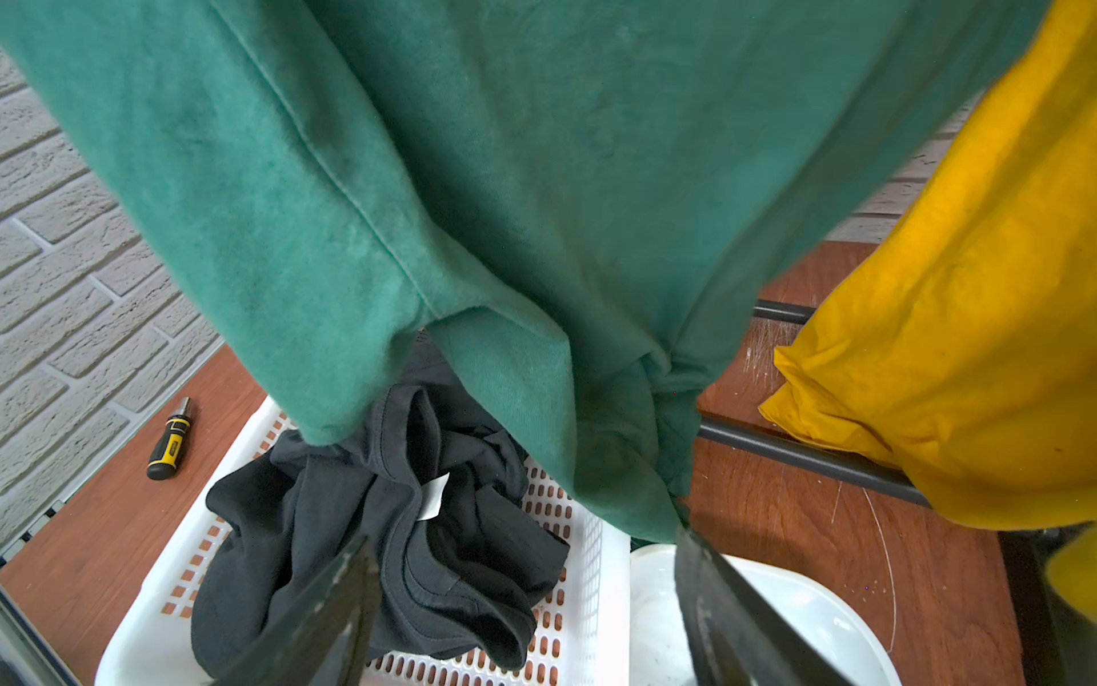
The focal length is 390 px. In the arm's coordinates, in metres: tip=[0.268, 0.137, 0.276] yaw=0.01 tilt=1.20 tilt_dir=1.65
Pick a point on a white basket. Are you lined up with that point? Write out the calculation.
White basket: at (592, 646)
Going straight down, the gripper lands at: (586, 649)
Error right in the image ≈ 0.004 m
Error up in the image ≈ 0.000 m
Image right, in the arm's axes = (cos(yaw), sin(yaw)) = (cos(0.01), sin(0.01)) = (1.000, 0.010)
Image up, in the arm's axes = (-sin(yaw), cos(yaw)) = (-0.010, 1.000)
Move = error right * image right + error up * image up = 0.004 * (1.000, 0.010) + 0.000 * (-0.010, 1.000) = (0.004, 0.000) m
Goal = tip + move = (0.268, 0.137) + (0.004, 0.000) = (0.272, 0.137) m
Length of the move = sqrt(0.004^2 + 0.000^2) = 0.004 m
Lined up (within 0.02 m)? 0.004 < 0.02, so yes
